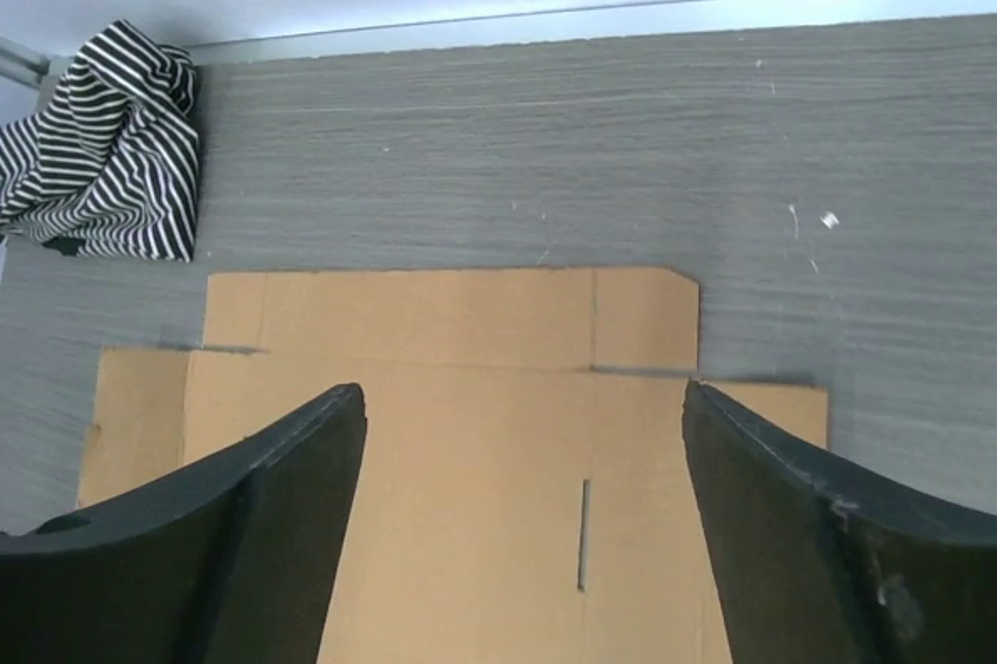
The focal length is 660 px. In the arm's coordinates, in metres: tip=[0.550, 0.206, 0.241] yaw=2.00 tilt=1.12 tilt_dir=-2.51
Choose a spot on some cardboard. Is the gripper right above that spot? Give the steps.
Cardboard: at (466, 601)
Spot straight below the gripper: (682, 425)
Offset right in the image ≈ -0.132 m
Offset up in the image ≈ -0.100 m
Image right, in the arm's axes = (cos(yaw), sin(yaw)) = (cos(2.00), sin(2.00)) = (-0.416, 0.909)
Image up, in the arm's axes = (-sin(yaw), cos(yaw)) = (-0.909, -0.416)
Move = offset right × image right + offset up × image up = -0.132 × (-0.416, 0.909) + (-0.100) × (-0.909, -0.416) = (0.146, -0.078) m
Target = tip + move = (0.550, 0.206) + (0.146, -0.078) = (0.696, 0.128) m
Distance to move = √(0.146² + (-0.078)²) = 0.166 m
Lined up (within 0.02 m)? 0.166 ≥ 0.02, so no
